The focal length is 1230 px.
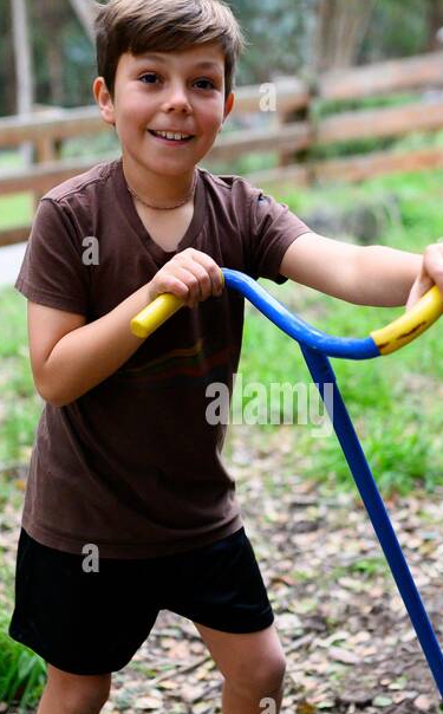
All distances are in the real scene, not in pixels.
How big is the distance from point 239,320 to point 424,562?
175 centimetres

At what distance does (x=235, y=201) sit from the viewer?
2.25 meters

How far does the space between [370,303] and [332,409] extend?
21cm

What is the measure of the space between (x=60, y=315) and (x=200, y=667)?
159cm

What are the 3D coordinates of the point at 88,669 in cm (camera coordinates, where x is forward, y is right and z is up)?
(223, -25, -58)

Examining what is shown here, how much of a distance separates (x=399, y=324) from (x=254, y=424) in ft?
11.3

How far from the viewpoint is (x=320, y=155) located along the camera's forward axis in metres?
9.38

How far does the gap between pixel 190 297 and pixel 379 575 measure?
205 cm

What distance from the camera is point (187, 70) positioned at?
2075 millimetres

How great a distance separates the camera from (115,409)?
84.6 inches

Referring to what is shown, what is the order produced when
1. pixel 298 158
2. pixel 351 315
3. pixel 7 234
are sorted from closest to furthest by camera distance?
pixel 351 315
pixel 7 234
pixel 298 158

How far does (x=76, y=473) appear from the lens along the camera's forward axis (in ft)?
7.10

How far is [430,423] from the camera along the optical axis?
474cm

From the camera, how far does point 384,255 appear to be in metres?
2.03

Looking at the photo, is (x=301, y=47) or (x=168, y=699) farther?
(x=301, y=47)

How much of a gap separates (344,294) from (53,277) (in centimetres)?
49

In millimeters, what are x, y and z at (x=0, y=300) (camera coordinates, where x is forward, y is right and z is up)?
(7503, -1327, 331)

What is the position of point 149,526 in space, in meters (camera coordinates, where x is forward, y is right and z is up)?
(2.17, -0.13, -0.30)

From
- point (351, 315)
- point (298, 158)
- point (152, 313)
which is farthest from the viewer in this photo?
point (298, 158)

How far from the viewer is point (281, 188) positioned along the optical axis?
8944 mm

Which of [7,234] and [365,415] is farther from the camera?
[7,234]

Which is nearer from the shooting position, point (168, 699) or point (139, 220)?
point (139, 220)

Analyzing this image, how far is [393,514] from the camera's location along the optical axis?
407 centimetres
